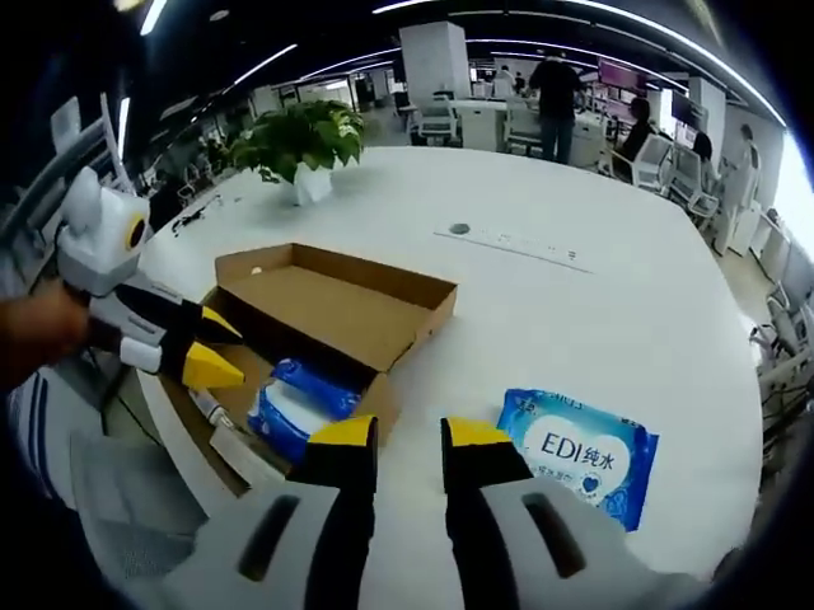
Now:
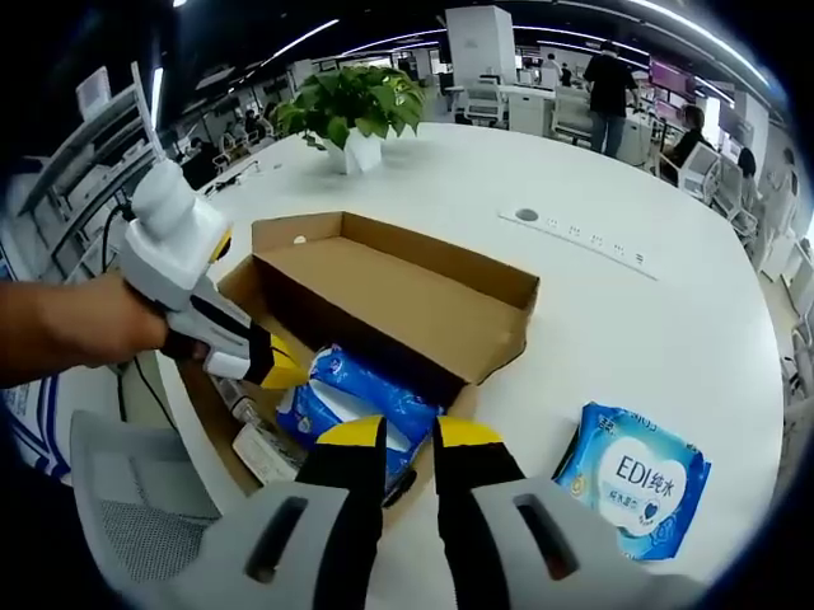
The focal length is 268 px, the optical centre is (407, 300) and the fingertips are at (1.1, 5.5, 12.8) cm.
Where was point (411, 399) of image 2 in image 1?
[352, 398]
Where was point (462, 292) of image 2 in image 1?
[388, 303]
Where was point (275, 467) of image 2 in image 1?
[252, 463]
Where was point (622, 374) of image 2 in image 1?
[548, 360]
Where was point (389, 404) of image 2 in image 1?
[336, 403]
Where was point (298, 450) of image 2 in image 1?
[265, 448]
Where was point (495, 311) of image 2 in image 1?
[416, 316]
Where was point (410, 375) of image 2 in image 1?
[346, 376]
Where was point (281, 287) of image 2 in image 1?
[243, 313]
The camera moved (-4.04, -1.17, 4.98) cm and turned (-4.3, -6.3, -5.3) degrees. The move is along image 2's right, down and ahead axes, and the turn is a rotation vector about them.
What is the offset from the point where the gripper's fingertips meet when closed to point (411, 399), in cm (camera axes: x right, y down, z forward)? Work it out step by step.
Same point in image 1: (352, 398)
Lens distortion: too large to triangulate
Estimated depth ≈ 18.8 cm
Right of the camera ≈ 0.3 cm
Down from the camera ≈ 7.3 cm
Offset = (right, down, depth) - fingertips = (0.3, 7.3, 18.8) - (1.1, 5.5, 12.8) = (-0.8, 1.8, 6.0) cm
Would closing now pinch that exact spot? no
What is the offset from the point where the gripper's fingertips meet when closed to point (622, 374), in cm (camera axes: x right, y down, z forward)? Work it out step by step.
Same point in image 1: (548, 360)
Lens distortion: too large to triangulate
Estimated depth ≈ 20.9 cm
Right of the camera ≈ 22.8 cm
Down from the camera ≈ 7.9 cm
Offset = (right, down, depth) - fingertips = (22.8, 7.9, 20.9) - (1.1, 5.5, 12.8) = (21.7, 2.4, 8.1) cm
Would closing now pinch that exact spot? no
